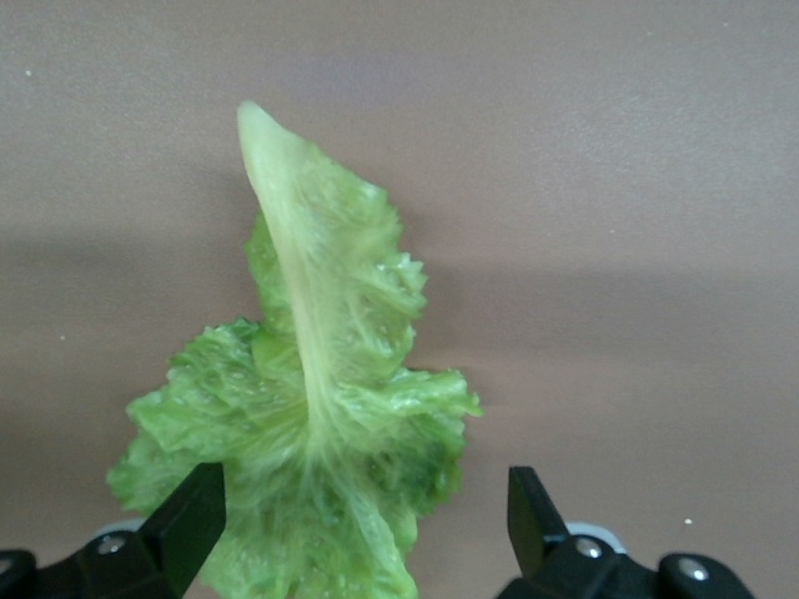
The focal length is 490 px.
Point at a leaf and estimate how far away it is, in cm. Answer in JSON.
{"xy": [312, 399], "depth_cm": 13.9}
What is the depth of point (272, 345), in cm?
15.2
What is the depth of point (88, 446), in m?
0.166
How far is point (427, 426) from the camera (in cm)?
16.8
